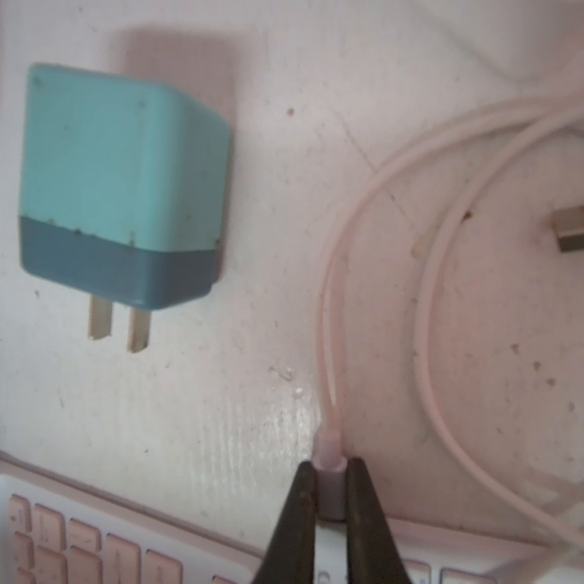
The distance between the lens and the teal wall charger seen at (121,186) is 71 millimeters.
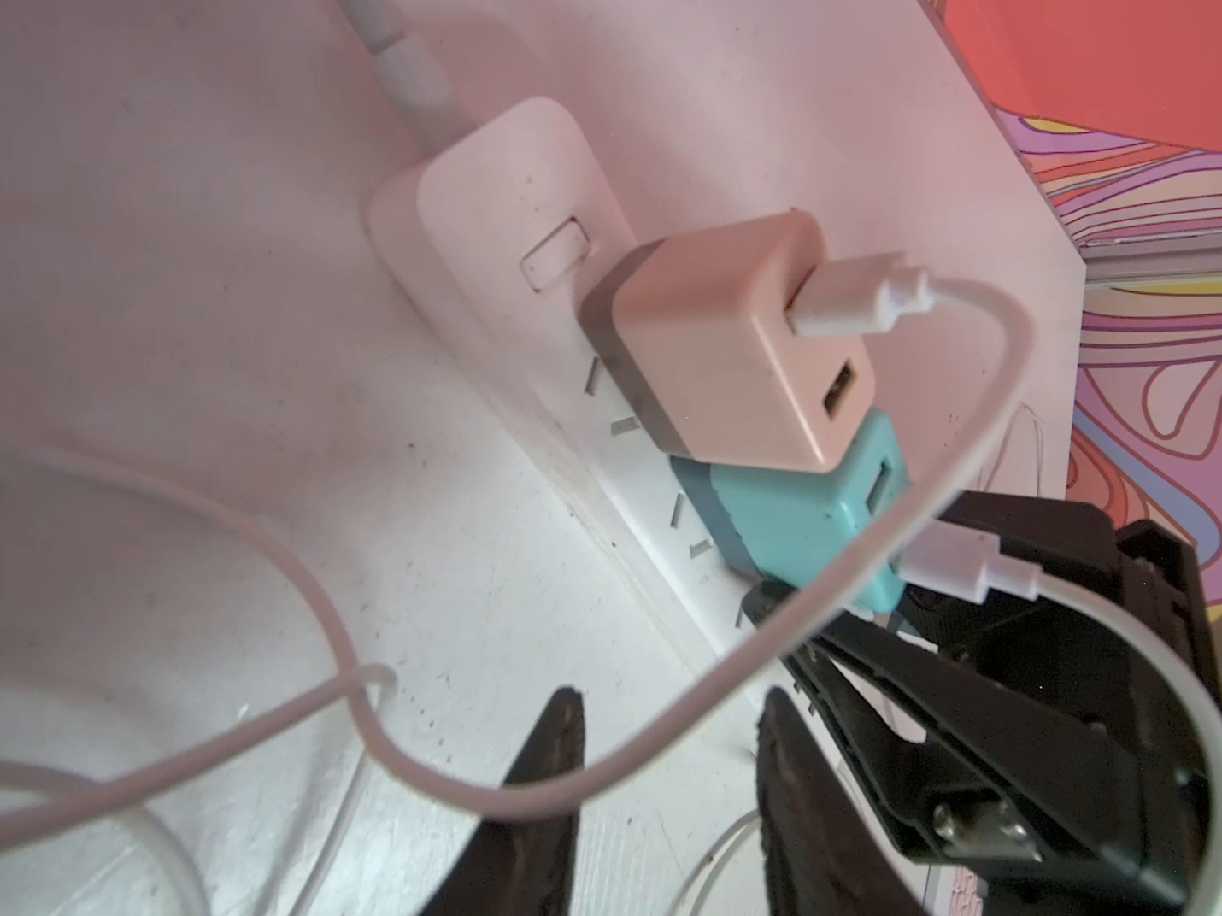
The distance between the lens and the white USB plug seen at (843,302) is 85 millimeters.
